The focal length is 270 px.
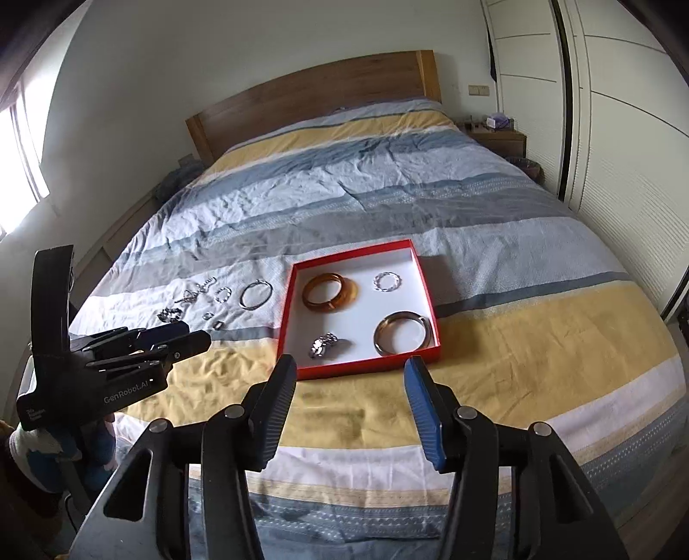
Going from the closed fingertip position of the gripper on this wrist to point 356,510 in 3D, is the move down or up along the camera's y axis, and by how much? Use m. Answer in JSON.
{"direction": "down", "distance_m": 0.174}

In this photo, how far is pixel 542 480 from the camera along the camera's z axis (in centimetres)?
4.6

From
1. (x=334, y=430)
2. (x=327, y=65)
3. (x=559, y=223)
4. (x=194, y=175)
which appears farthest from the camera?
(x=194, y=175)

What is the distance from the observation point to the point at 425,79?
129.8 cm

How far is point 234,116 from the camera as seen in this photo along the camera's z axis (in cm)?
148.8

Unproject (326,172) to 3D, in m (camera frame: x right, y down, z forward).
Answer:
(-0.088, -0.433, 0.883)

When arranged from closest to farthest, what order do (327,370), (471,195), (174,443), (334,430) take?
(174,443) < (334,430) < (327,370) < (471,195)

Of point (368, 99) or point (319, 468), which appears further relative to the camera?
point (368, 99)

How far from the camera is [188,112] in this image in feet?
4.660

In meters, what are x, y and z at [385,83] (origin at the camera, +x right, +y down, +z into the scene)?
(0.230, -1.403, 1.354)

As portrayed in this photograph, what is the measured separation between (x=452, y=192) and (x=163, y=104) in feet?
7.514

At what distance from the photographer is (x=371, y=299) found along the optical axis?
406 mm

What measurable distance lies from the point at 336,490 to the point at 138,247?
1.216m

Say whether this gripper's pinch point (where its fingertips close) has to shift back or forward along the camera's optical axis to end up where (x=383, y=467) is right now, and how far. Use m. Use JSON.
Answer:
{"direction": "forward", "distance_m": 0.104}

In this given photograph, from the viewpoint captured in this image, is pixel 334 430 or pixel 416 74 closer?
pixel 334 430

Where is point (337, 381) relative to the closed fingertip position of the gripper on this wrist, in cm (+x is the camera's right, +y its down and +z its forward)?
(-1.7, 7.2, 18.4)

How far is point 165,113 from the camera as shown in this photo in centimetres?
137.3

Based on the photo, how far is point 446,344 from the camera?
1.039 feet

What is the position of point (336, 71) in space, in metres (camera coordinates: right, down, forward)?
(-0.092, -1.473, 1.306)

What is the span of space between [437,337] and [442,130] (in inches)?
47.57

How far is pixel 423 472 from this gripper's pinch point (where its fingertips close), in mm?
186

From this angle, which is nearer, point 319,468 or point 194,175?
point 319,468

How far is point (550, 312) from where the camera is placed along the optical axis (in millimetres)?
302

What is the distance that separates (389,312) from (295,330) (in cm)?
14.3

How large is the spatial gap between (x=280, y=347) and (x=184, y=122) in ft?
7.202

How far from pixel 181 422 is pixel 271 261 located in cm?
35.7

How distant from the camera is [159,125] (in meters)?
1.430
